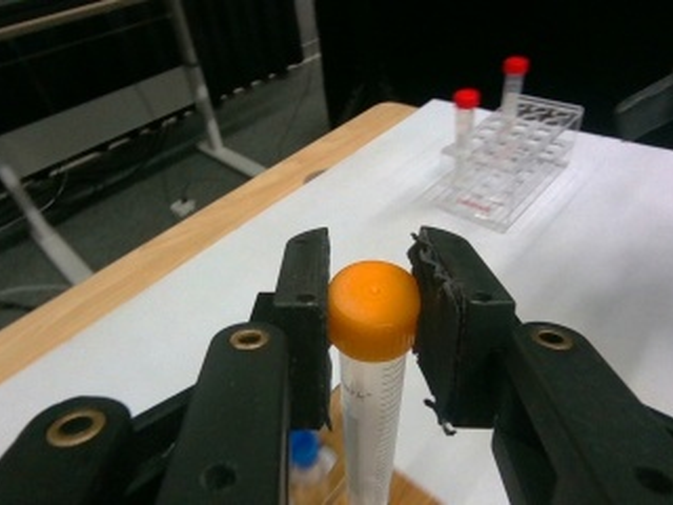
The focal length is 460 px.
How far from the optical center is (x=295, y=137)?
201.6 centimetres

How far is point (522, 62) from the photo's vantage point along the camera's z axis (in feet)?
1.53

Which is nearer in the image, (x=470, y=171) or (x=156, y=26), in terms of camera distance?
(x=470, y=171)

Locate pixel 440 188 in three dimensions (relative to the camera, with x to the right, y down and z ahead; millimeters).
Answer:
(121, -75, 533)

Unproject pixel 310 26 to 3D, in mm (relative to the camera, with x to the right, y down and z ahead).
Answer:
(-153, -1312, 2632)

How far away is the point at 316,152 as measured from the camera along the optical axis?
2.191ft

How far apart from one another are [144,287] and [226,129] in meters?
1.82

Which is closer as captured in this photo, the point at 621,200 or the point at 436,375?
the point at 436,375

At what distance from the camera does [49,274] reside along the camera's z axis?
1469mm

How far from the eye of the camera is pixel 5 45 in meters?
1.53

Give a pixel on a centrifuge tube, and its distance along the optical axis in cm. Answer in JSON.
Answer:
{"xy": [373, 388], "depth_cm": 9.9}

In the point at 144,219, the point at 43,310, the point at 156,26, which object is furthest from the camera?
the point at 156,26

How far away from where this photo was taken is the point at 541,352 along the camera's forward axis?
2.64 inches

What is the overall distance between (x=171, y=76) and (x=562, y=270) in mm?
1683

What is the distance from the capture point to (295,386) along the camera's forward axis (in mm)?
80

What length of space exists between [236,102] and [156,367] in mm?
2252

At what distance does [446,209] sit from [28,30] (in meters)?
1.27

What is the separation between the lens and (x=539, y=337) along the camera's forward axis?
0.07 meters
